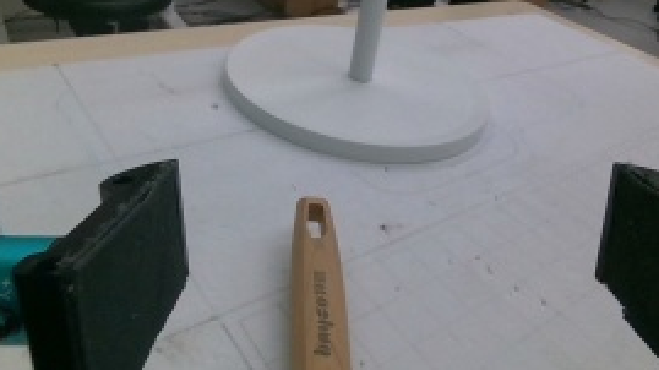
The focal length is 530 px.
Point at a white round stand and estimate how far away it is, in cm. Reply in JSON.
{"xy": [407, 118], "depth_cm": 38.3}
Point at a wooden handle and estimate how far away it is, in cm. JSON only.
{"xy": [319, 351], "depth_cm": 20.0}
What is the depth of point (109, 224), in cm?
7.2
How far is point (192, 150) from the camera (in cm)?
32.6
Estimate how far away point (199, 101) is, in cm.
37.7
